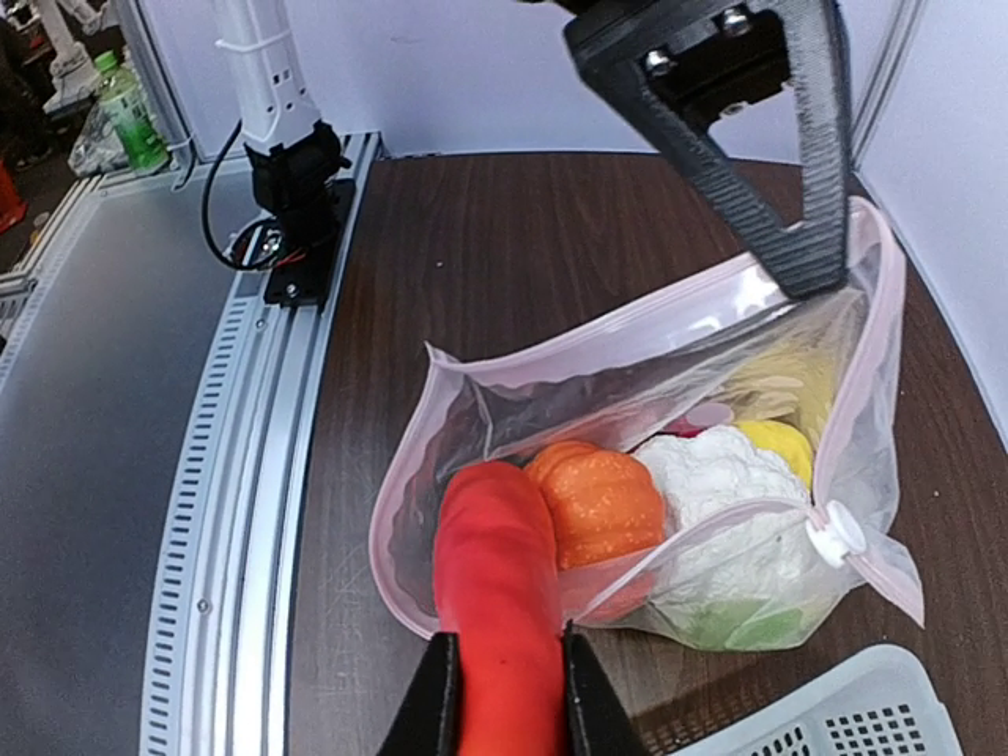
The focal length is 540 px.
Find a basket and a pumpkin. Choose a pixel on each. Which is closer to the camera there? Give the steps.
Basket: at (873, 707), depth ≈ 24.1 cm
Pumpkin: at (604, 500), depth ≈ 20.0 cm
Compare the depths: 20.0 < 24.1
Closer to the camera: pumpkin
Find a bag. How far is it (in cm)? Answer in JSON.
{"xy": [718, 337], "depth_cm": 12.4}
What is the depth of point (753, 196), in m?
0.11
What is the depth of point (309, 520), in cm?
38.8
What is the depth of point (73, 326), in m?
0.50
